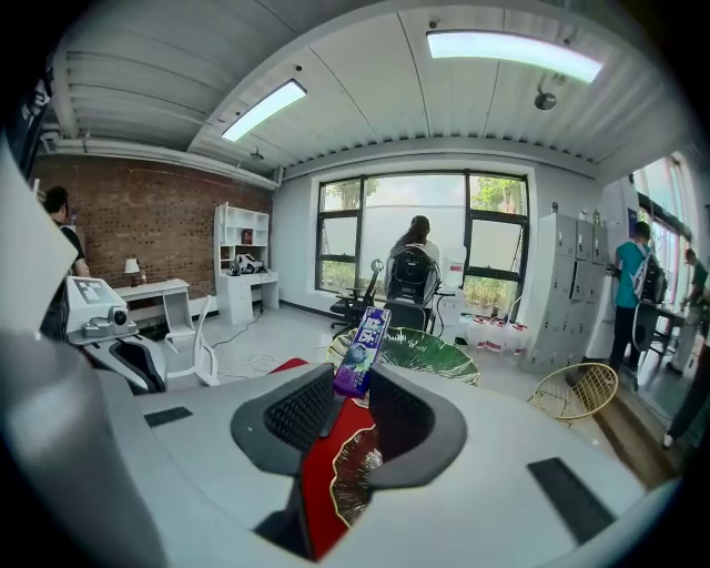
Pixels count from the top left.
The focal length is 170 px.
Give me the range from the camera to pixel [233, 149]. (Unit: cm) Close to 201.1 cm.
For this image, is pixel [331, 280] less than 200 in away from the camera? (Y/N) Y
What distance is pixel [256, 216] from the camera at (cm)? Its depth is about 289.5 cm.
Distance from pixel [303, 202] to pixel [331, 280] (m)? Around 1.651 m, point to point.
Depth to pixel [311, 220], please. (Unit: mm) Depth: 3082 mm.
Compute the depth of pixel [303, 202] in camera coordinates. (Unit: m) Looks like 3.048 m.
